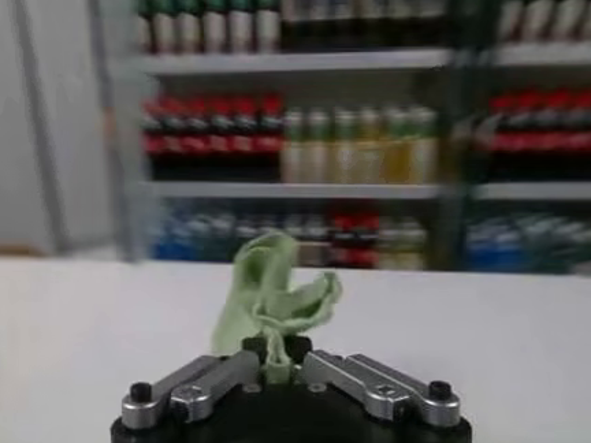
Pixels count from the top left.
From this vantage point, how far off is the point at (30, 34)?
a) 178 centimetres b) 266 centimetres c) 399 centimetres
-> a) 178 centimetres
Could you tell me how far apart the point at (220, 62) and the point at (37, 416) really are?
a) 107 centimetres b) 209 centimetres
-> a) 107 centimetres
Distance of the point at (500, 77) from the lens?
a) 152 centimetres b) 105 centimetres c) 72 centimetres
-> a) 152 centimetres
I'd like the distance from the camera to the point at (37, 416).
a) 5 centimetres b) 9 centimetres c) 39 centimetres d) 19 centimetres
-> c) 39 centimetres
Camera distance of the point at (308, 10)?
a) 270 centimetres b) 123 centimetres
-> b) 123 centimetres
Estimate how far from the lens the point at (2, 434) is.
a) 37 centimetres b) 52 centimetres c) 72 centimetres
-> a) 37 centimetres
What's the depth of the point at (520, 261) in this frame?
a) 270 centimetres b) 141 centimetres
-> b) 141 centimetres
